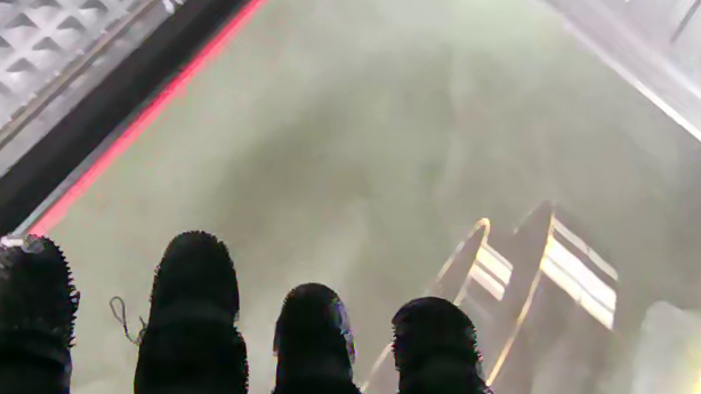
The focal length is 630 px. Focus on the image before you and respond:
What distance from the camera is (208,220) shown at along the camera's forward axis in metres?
0.683

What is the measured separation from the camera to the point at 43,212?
211 mm

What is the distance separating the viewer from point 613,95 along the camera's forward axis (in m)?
1.047

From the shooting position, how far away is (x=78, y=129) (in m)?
0.219

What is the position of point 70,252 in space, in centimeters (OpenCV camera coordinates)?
(-27.3, 5.4, 59.7)

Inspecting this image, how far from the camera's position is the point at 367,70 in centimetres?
82.0

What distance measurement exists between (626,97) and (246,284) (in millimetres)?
734

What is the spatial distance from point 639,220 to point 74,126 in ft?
3.076

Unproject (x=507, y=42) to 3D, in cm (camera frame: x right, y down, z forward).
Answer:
(23.8, -23.7, 95.4)

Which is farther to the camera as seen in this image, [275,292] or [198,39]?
[275,292]

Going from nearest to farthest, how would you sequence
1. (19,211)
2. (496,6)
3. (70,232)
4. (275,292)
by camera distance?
1. (19,211)
2. (70,232)
3. (275,292)
4. (496,6)

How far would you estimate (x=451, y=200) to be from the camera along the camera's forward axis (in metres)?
0.831

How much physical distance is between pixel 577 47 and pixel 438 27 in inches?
10.98

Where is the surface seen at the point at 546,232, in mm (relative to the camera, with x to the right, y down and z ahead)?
(265, 46, 879)

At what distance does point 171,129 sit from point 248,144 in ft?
0.303

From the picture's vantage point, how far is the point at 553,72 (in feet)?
3.243

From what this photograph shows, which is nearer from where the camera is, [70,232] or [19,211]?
[19,211]

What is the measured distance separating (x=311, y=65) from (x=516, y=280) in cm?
38.1

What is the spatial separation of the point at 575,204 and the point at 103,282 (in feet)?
2.150

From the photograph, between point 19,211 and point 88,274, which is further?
point 88,274

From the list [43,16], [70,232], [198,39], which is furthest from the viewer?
[70,232]

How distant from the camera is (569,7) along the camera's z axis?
0.259 meters

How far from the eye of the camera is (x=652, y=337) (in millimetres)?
922
